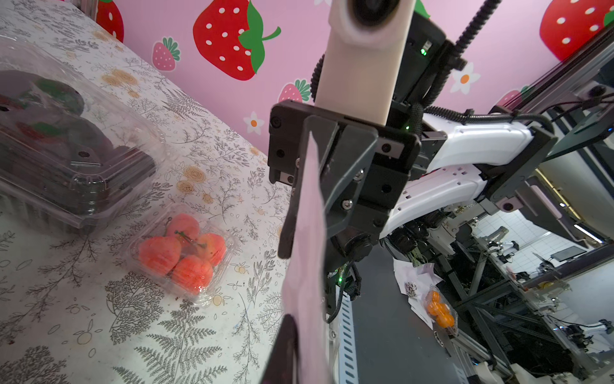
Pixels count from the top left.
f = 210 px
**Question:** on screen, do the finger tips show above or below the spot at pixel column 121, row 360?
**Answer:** The finger tips appear above the spot at pixel column 121, row 360 in the image.

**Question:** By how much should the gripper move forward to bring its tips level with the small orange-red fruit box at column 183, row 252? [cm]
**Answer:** 12.6 cm in the pointing direction.

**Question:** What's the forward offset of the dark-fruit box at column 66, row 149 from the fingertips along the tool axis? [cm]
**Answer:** Looks like 12.8 cm.

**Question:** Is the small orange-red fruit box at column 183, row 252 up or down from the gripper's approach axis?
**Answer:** It's down.

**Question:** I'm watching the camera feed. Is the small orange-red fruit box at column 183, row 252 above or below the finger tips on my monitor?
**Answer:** The small orange-red fruit box at column 183, row 252 appears above the finger tips in the picture.

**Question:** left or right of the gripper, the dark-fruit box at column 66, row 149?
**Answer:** Left, judging by the image.

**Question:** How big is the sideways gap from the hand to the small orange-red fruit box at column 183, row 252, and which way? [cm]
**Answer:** About 13.0 cm to the left.

